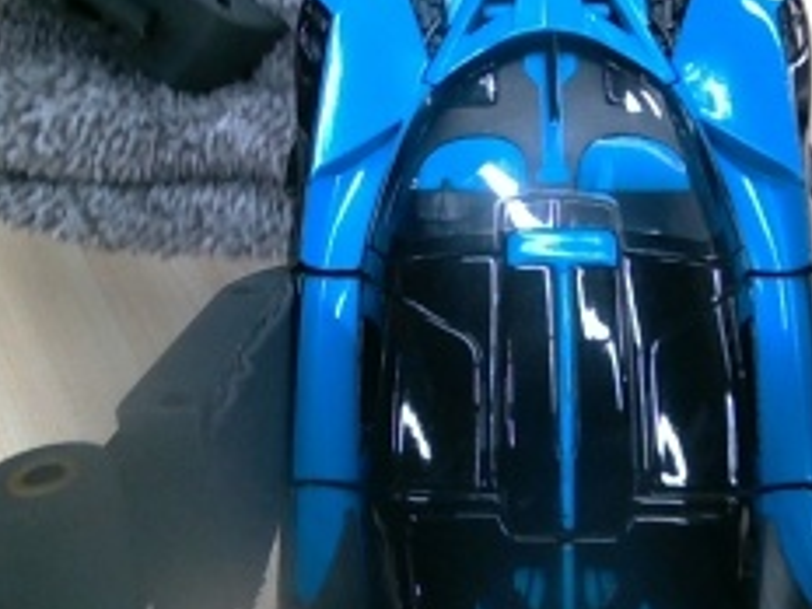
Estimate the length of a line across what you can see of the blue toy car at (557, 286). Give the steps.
Physical span ≈ 5.4 cm
Edge pixels: (299, 284), (810, 289)
Span in pixels = √((810 - 299)² + (289 - 284)²) = 511 px
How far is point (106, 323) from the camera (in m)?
0.199
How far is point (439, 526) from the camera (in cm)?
7.3
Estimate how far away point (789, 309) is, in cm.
8.0
